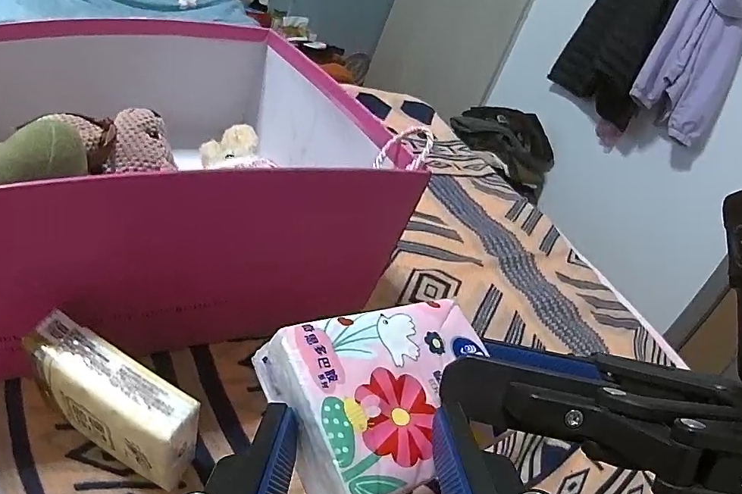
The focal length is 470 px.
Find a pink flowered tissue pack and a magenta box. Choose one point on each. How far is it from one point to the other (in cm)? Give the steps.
Pink flowered tissue pack: pixel (358, 377), depth ≈ 12.5 cm
Magenta box: pixel (273, 230), depth ≈ 20.2 cm
Gap in the image plane ≈ 6.4 cm
Depth gap = 20.2 − 12.5 = 7.7 cm
Total distance = √(gap in the image plane² + depth gap²) = √(6.4² + 7.7²) = 10.0 cm
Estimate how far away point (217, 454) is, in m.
0.196
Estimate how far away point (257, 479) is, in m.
0.087
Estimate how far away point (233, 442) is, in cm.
20.4
